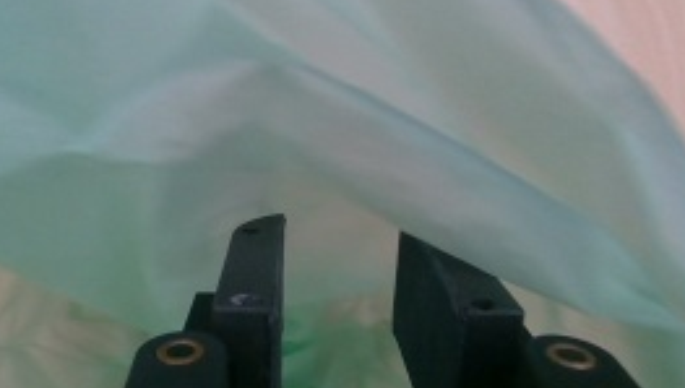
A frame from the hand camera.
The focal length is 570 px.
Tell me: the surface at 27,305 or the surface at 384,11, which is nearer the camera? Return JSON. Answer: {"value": "surface at 27,305"}
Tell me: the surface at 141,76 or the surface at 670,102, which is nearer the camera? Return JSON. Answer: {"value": "surface at 141,76"}
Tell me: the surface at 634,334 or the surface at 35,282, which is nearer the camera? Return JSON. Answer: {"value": "surface at 35,282"}
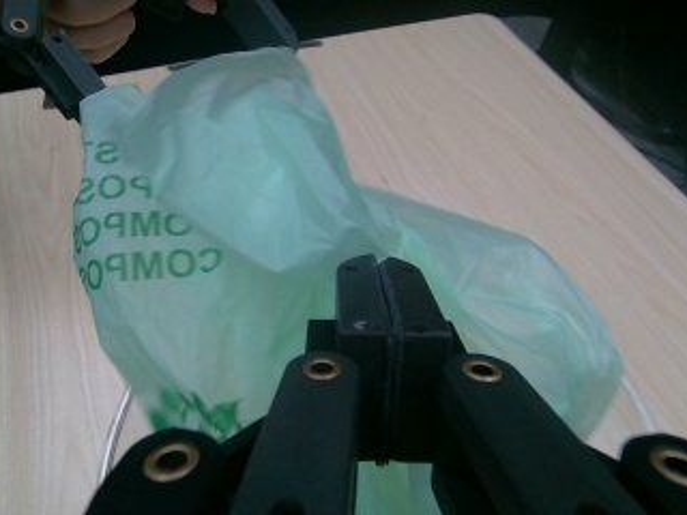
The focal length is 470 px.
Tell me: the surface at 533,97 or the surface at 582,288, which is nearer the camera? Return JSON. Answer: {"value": "surface at 582,288"}
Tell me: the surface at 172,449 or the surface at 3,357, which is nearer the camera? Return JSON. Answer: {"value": "surface at 172,449"}
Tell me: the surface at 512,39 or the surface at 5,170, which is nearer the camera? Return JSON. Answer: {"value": "surface at 5,170"}
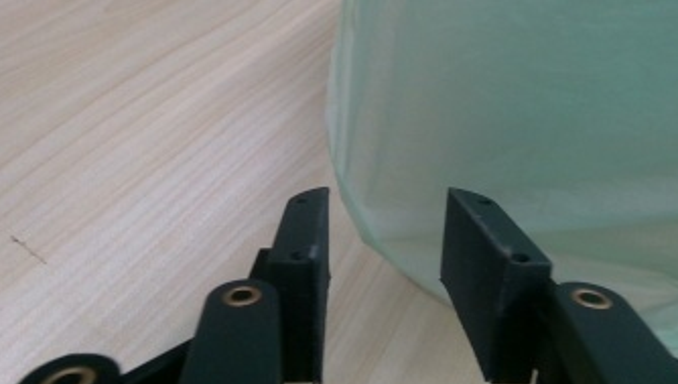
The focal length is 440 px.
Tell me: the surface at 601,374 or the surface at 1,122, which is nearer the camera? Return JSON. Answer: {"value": "surface at 601,374"}
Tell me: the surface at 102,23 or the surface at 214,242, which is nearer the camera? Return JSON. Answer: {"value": "surface at 214,242"}
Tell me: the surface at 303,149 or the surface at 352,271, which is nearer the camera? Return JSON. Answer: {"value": "surface at 352,271"}
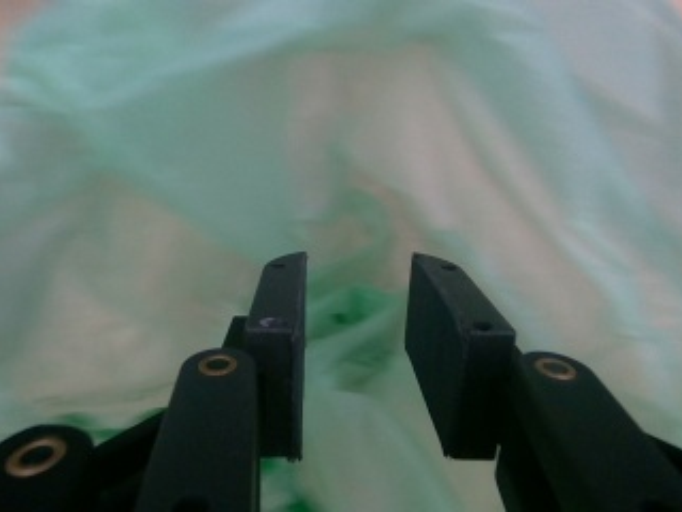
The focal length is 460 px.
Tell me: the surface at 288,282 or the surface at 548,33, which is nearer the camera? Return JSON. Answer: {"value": "surface at 288,282"}
